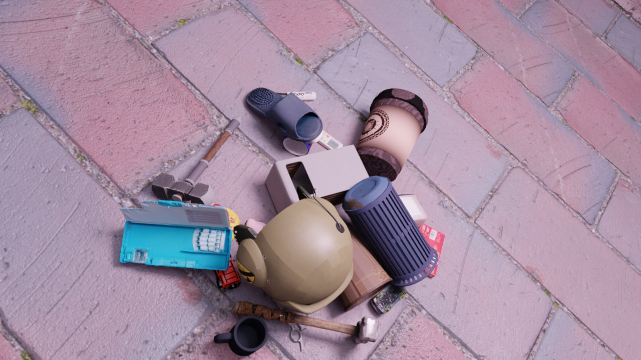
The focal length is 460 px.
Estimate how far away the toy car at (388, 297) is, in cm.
113.6
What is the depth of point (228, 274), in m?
1.004
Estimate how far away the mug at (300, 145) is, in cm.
122.8
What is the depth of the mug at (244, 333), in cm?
95.9
